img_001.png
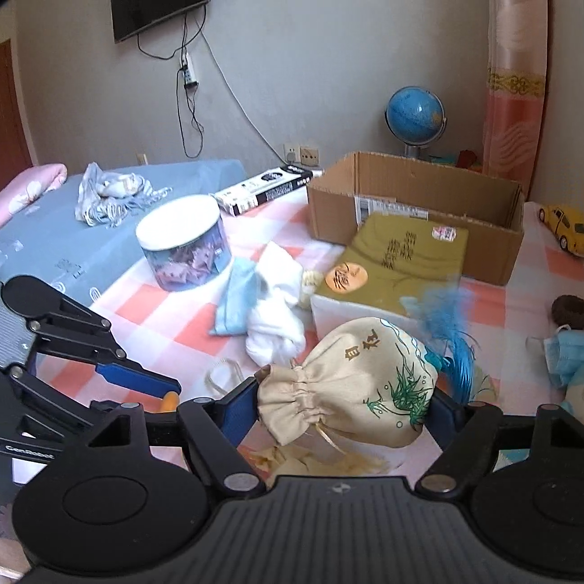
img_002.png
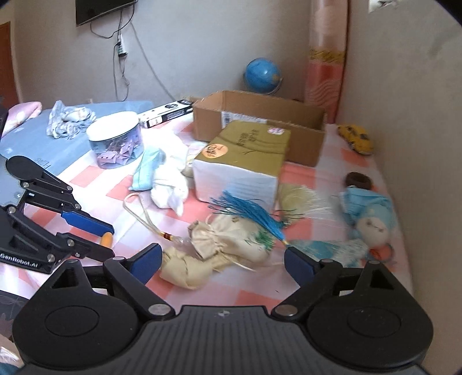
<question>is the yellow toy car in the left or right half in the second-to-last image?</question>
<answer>Right.</answer>
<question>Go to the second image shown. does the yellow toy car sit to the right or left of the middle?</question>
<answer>Right.</answer>
